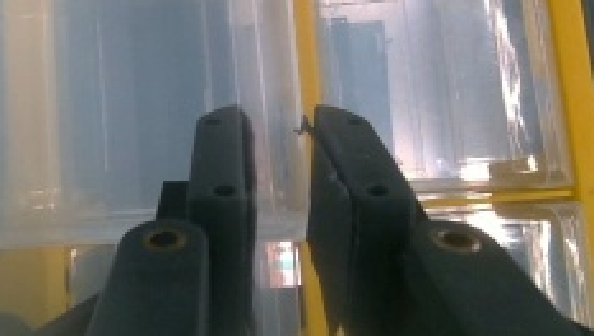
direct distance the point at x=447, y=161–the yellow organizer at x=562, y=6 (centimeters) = 6.9
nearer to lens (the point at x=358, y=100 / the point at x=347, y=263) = point at x=347, y=263
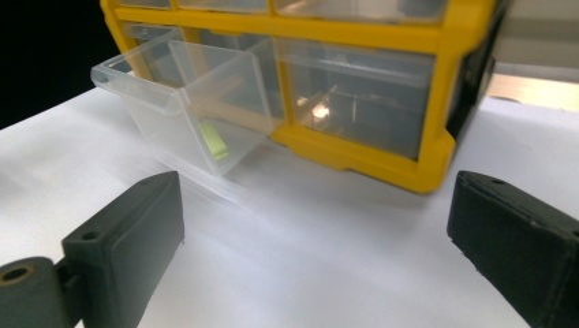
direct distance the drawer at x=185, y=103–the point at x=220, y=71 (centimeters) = 3.3
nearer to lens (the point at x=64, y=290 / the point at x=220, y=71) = point at x=64, y=290
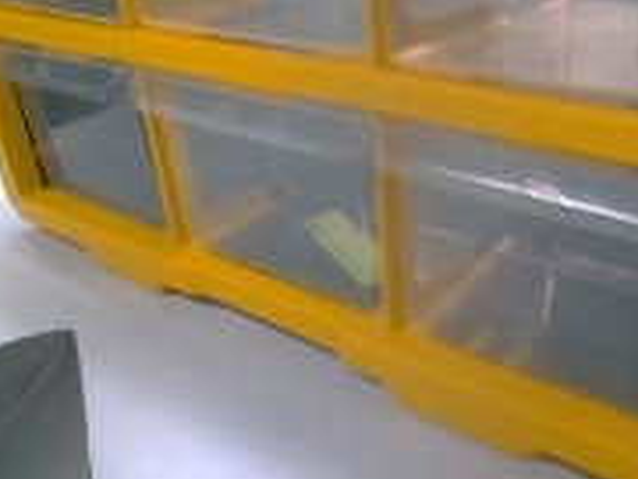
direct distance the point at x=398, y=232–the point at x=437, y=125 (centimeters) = 4.8
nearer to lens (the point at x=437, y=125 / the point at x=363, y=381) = point at x=437, y=125
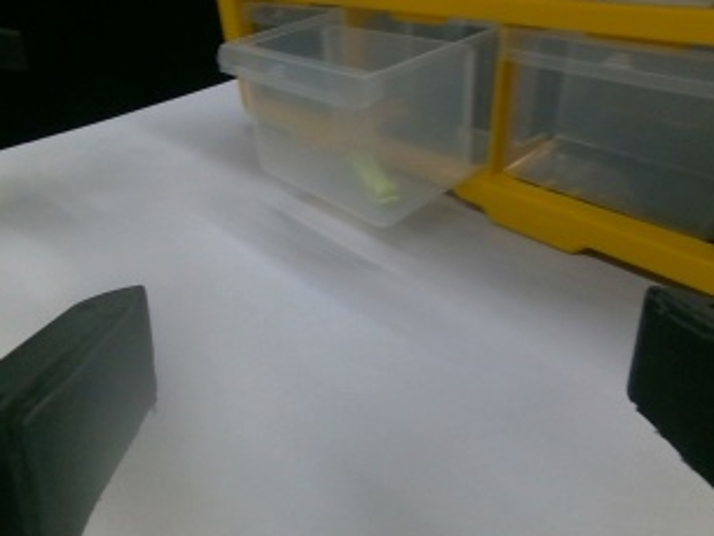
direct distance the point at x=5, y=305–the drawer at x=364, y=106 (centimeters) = 21.8
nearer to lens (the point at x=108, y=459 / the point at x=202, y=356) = point at x=108, y=459
